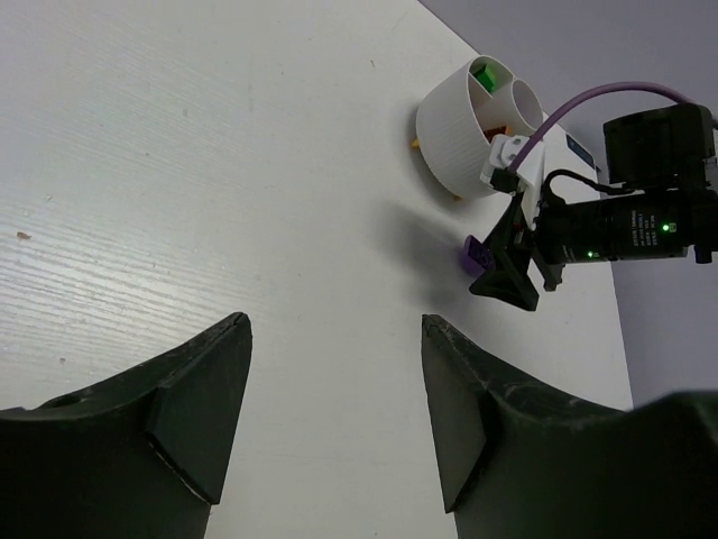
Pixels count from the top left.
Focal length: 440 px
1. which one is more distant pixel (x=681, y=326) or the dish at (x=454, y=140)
Pixel (x=681, y=326)
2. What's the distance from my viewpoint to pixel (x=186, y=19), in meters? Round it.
0.38 meters
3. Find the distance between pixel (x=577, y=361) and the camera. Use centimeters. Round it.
65 centimeters
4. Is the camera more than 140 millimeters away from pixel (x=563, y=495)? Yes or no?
No
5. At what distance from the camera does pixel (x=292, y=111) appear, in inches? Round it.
17 inches
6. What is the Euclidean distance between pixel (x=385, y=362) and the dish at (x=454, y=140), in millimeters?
245 millimeters
